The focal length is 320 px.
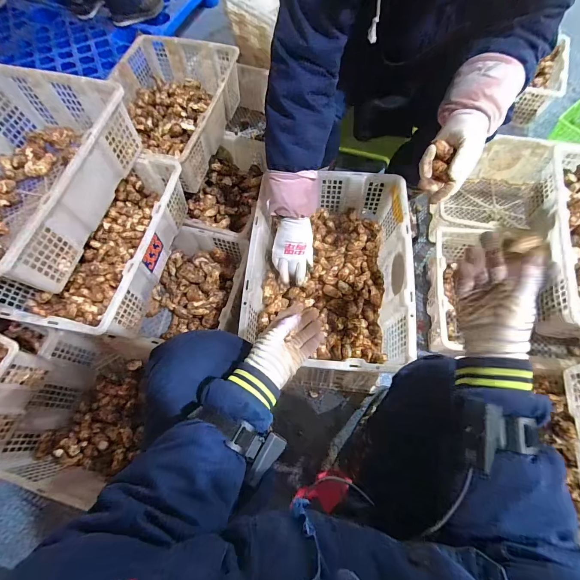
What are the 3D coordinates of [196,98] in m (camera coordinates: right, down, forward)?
(-0.303, -0.621, 1.036)

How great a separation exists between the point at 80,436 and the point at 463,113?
1164 millimetres

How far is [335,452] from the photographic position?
0.858 meters

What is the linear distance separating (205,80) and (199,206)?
0.461 meters

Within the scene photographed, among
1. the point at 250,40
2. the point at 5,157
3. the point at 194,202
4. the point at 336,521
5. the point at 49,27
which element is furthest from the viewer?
the point at 49,27

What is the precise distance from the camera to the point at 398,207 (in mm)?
786

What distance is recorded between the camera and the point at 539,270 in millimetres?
359

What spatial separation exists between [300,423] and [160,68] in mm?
1322

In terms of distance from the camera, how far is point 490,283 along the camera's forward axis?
418 mm

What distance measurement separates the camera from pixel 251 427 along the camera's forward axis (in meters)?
0.414

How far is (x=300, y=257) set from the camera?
755 mm

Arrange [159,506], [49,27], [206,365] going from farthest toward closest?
[49,27] > [206,365] > [159,506]

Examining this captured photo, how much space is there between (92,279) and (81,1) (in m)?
1.496

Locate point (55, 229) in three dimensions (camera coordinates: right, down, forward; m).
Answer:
(-0.480, -0.123, 0.652)

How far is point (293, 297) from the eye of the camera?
790 mm

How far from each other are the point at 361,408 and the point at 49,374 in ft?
2.718

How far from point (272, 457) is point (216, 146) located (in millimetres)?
980

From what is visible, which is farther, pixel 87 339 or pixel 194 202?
pixel 194 202

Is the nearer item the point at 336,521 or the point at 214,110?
the point at 336,521

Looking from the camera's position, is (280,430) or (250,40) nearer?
(280,430)

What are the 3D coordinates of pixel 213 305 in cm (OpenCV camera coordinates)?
(-22.5, 4.5, 94.4)

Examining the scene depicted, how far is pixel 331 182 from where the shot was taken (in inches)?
32.81

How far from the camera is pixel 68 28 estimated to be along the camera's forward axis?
1.498 metres
